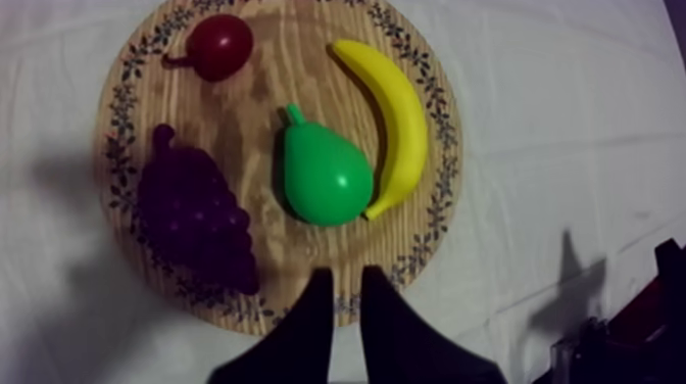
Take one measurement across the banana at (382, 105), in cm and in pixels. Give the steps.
True span ≈ 13.6 cm
Edge pixels: (372, 47), (401, 201)
Span in pixels = √((401 − 372)² + (201 − 47)²) = 157 px
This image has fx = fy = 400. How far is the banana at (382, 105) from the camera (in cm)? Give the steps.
Depth = focal length × true span ÷ span in pixels = 400 × 13.6 ÷ 157 = 34.6 cm
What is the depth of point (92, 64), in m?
0.28
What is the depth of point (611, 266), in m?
0.49
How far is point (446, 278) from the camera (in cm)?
38.1
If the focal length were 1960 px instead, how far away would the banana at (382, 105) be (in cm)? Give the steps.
Depth = focal length × true span ÷ span in pixels = 1960 × 13.6 ÷ 157 = 169.8 cm
